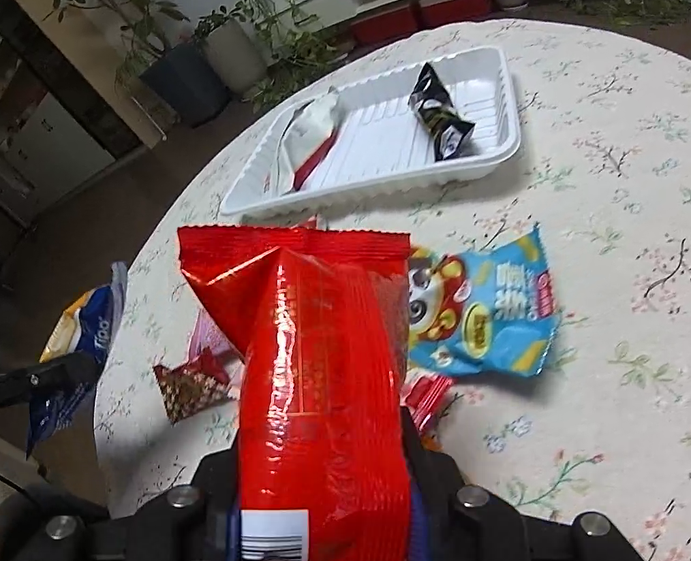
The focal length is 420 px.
Question: Is the blue packet at (105,311) more than 0.4 m from where the picture was taken? Write 1 for yes and 0 for no.
Answer: 0

Question: What's the camera depth reading for the blue panda bag at (488,310)? Reply in plain English.
Answer: The distance from the camera to the blue panda bag at (488,310) is 0.188 m.

Question: How far is the red snack bag at (317,378) away from the red patterned packet at (188,389)? Reply in plain English.
Answer: Measured point to point, the red snack bag at (317,378) and the red patterned packet at (188,389) are 0.215 m apart.

Question: Is the white packet at (311,140) nearer than 0.6 m to the camera or not? Write 1 for yes and 0 for no.
Answer: 1

Question: Would you say the black packet at (437,113) or the red snack bag at (317,378) is farther from the camera? Reply in plain English.
Answer: Measured from the camera, the farther of the black packet at (437,113) and the red snack bag at (317,378) is the black packet.

Question: Pick the nearer of the red patterned packet at (188,389) and the floral tablecloth at (665,249). Reply in plain English.
Answer: Depth-wise, of the red patterned packet at (188,389) and the floral tablecloth at (665,249), the nearer is the floral tablecloth.

